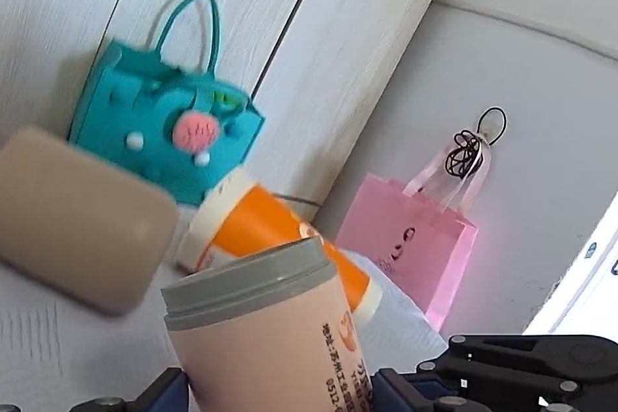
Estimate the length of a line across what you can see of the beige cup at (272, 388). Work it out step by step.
Actual size ≈ 5.1 cm
Endpoints: (201, 411), (363, 360)
Size in the image = √((363 - 201)² + (411 - 360)²) = 170 px
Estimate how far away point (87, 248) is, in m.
0.239
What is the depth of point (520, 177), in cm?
87.1
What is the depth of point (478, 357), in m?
0.206
